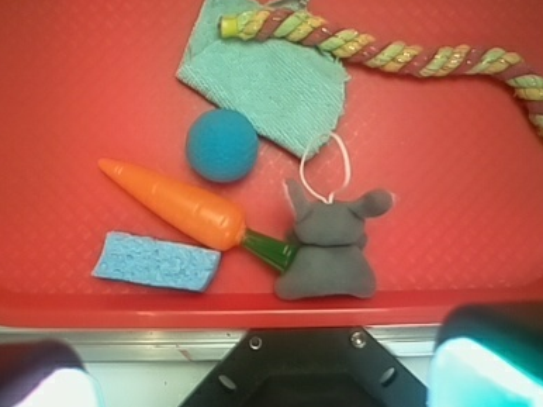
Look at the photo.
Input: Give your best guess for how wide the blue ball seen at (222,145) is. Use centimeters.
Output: About 3.9 cm.
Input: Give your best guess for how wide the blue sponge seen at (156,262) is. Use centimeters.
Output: About 2.8 cm.
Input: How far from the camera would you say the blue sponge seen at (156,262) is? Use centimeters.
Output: 26.9 cm or so.
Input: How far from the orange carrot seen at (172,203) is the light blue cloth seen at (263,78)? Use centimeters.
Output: ~9.4 cm
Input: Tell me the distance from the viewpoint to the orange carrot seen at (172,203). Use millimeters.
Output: 272 mm.
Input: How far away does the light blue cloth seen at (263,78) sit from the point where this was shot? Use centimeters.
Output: About 28.2 cm from the camera.
